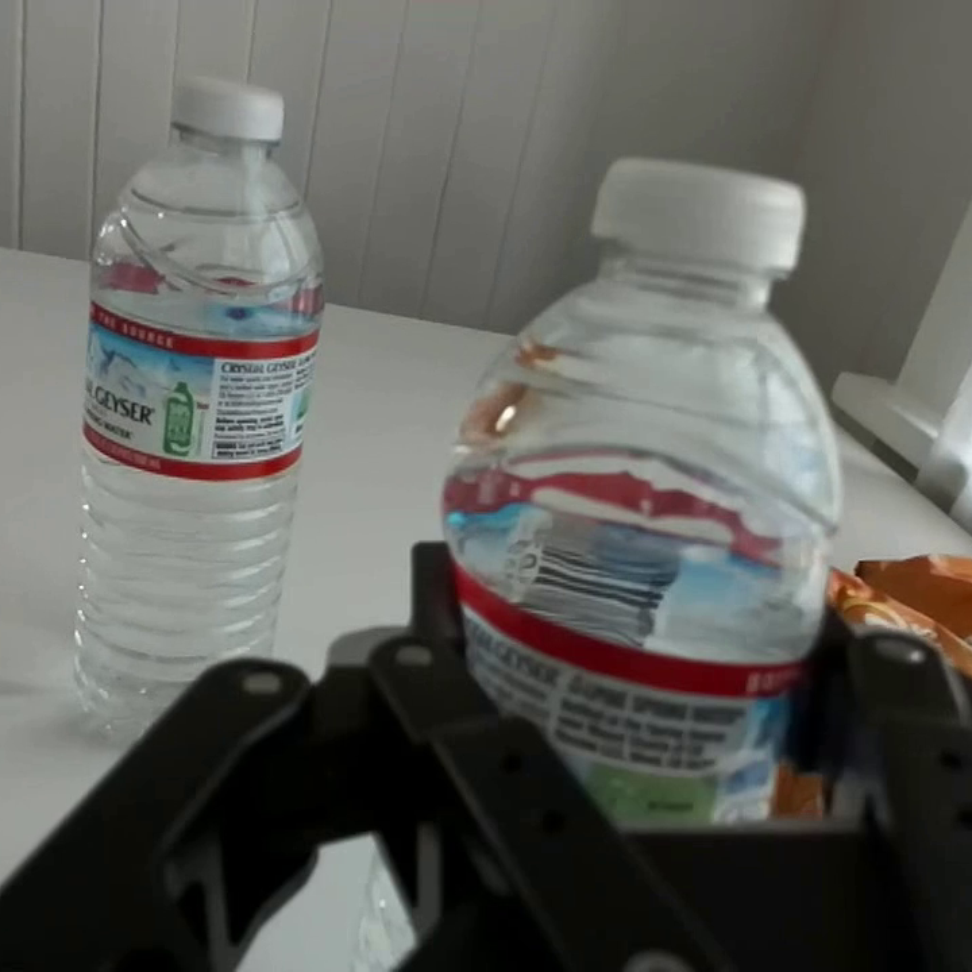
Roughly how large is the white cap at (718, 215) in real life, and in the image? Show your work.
True size ≈ 2.6 cm
Edge pixels: (599, 197), (801, 229)
Size in pixels = sqrt((801 - 599)^2 + (229 - 197)^2) = 205 px
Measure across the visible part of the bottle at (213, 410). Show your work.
True size ≈ 5.8 cm
Edge pixels: (84, 403), (304, 416)
Size in pixels = sqrt((304 - 84)^2 + (416 - 403)^2) = 220 px
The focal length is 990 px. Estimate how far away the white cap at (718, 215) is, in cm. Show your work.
Depth = focal length * true size / size in pixels = 990 * 2.6 / 205 = 12.6 cm
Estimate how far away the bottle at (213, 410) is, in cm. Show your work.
Depth = focal length * true size / size in pixels = 990 * 5.8 / 220 = 26.1 cm
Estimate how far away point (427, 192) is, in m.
1.08
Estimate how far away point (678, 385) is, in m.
0.13
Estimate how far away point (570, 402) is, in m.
0.13
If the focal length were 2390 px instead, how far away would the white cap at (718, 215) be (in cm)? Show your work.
Depth = focal length * true size / size in pixels = 2390 * 2.6 / 205 = 30.3 cm
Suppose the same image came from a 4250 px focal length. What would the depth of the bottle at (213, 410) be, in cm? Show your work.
Depth = focal length * true size / size in pixels = 4250 * 5.8 / 220 = 112.0 cm
